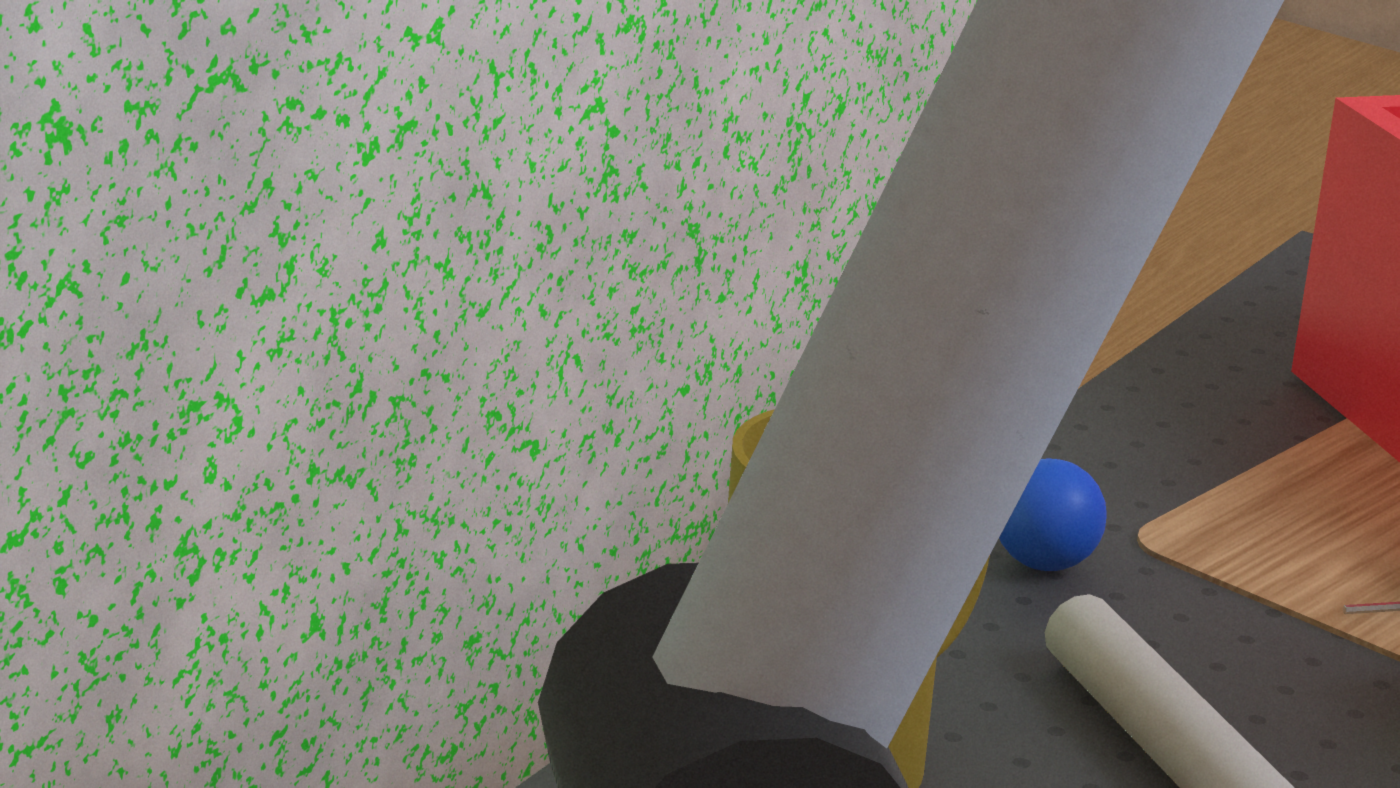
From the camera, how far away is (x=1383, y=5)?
173.97 inches

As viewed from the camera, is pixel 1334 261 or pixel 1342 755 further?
pixel 1334 261

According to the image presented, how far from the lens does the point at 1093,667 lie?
3.027 feet

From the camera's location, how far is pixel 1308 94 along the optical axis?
419.3 cm

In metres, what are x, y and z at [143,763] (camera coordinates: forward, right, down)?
(1.018, -0.198, 0.131)

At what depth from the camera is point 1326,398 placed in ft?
3.839

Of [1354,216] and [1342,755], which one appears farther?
[1354,216]

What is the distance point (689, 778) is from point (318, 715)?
1.898ft

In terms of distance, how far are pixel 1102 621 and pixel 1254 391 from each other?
0.902ft

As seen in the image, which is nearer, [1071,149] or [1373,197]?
[1071,149]

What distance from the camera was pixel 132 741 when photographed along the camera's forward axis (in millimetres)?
1009

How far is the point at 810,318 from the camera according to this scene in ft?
4.485

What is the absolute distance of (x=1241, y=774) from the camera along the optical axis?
2.803ft

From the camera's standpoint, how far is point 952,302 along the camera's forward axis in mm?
533

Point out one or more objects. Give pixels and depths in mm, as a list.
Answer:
- ball (1056, 518): 997 mm

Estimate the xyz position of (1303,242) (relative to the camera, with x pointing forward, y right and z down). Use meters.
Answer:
(1.346, 0.284, -0.071)

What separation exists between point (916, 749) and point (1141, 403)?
0.330m

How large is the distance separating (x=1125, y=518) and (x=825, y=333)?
1.743ft
